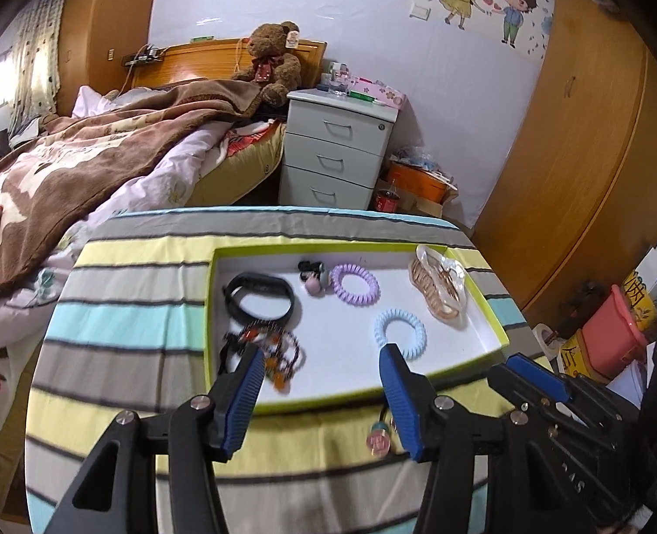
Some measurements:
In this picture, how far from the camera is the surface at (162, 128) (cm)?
66.0
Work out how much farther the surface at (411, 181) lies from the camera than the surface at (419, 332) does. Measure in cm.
91.0
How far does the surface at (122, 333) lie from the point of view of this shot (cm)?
18.3
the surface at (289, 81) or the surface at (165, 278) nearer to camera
surface at (165, 278)
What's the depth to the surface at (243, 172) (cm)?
83.5
